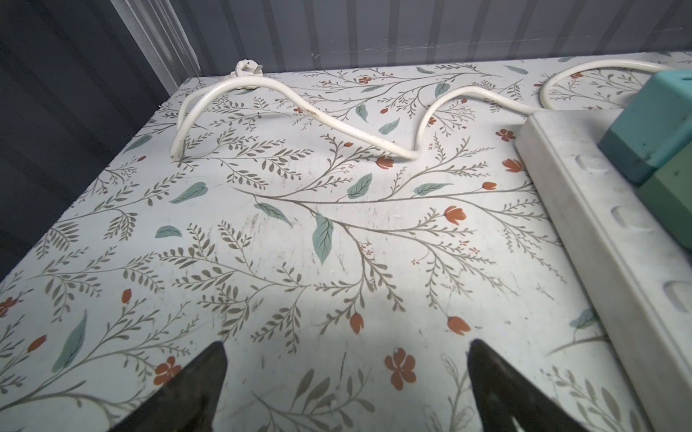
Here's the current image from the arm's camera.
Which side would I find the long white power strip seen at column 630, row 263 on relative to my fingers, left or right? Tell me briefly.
I'm going with right.
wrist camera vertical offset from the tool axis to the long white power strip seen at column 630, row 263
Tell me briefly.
Jog 0.6 in up.
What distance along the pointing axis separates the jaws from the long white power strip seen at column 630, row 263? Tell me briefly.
I'd say 1.3 in.
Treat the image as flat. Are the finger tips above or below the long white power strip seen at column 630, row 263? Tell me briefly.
In the image, the finger tips are below the long white power strip seen at column 630, row 263.
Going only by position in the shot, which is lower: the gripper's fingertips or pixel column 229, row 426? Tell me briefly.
Pixel column 229, row 426 is lower in the shot.
